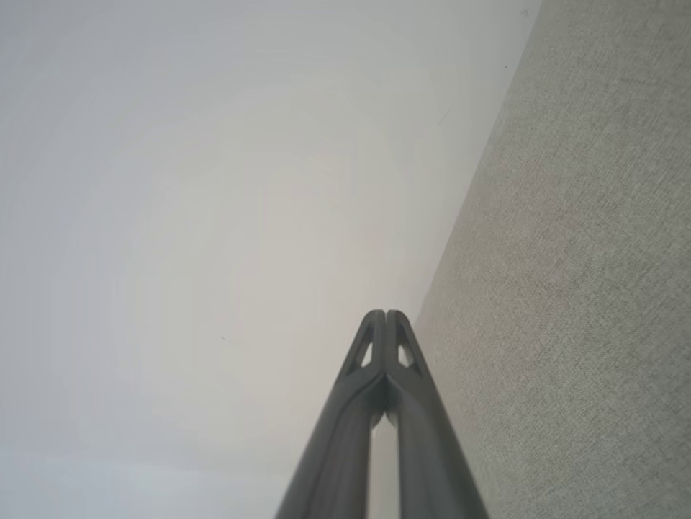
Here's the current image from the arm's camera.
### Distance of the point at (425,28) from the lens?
444 millimetres

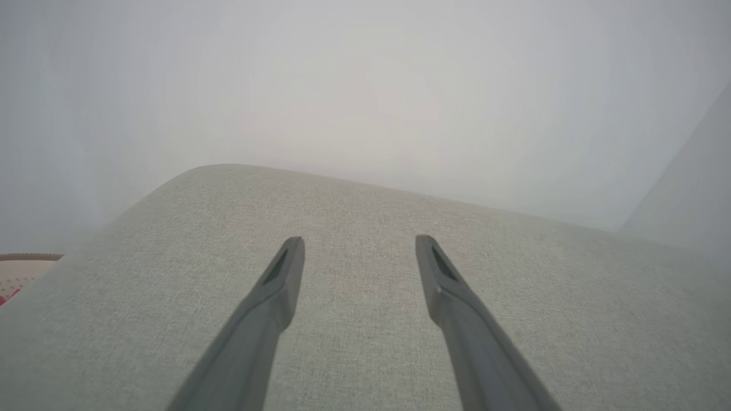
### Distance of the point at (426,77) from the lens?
535 millimetres

